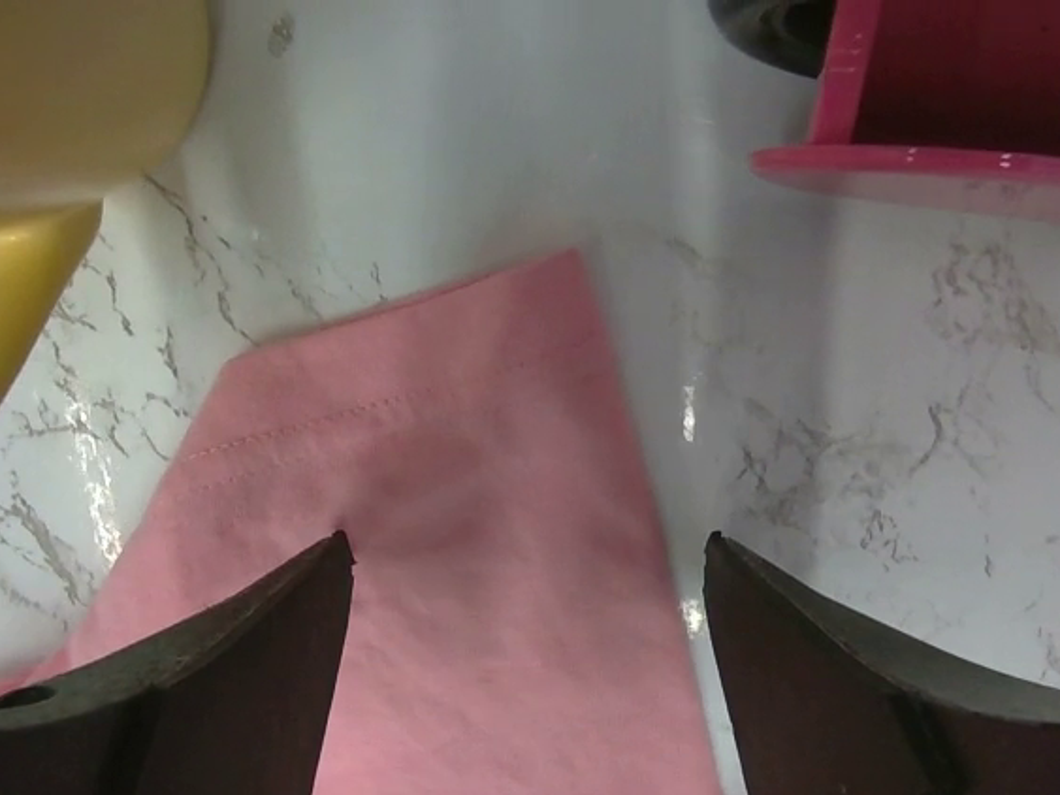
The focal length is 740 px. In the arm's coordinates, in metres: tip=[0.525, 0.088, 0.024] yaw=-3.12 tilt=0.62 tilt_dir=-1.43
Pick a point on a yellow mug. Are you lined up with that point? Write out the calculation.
Yellow mug: pixel (63, 95)
Spot straight below the gripper: (528, 546)
Error right in the image ≈ -0.058 m
Error up in the image ≈ 0.079 m
Image right, in the arm's axes = (cos(yaw), sin(yaw)) = (cos(-3.12), sin(-3.12)) = (-1.000, -0.022)
Image up, in the arm's axes = (-sin(yaw), cos(yaw)) = (0.022, -1.000)
Move = error right * image right + error up * image up = -0.058 * (-1.000, -0.022) + 0.079 * (0.022, -1.000) = (0.060, -0.078) m
Target = tip + move = (0.525, 0.088) + (0.060, -0.078) = (0.585, 0.010) m
Length of the move = sqrt(0.060^2 + (-0.078)^2) = 0.098 m
Lined up (within 0.02 m)? 0.098 >= 0.02, so no
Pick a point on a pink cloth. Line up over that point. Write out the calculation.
Pink cloth: pixel (514, 758)
Spot straight below the gripper: (528, 546)
Error right in the image ≈ -0.004 m
Error up in the image ≈ -0.053 m
Image right, in the arm's axes = (cos(yaw), sin(yaw)) = (cos(-3.12), sin(-3.12)) = (-1.000, -0.022)
Image up, in the arm's axes = (-sin(yaw), cos(yaw)) = (0.022, -1.000)
Move = error right * image right + error up * image up = -0.004 * (-1.000, -0.022) + (-0.053) * (0.022, -1.000) = (0.003, 0.053) m
Target = tip + move = (0.525, 0.088) + (0.003, 0.053) = (0.528, 0.141) m
Length of the move = sqrt(0.003^2 + 0.053^2) = 0.053 m
Lined up before the move (within 0.02 m)? 0.053 >= 0.02, so no
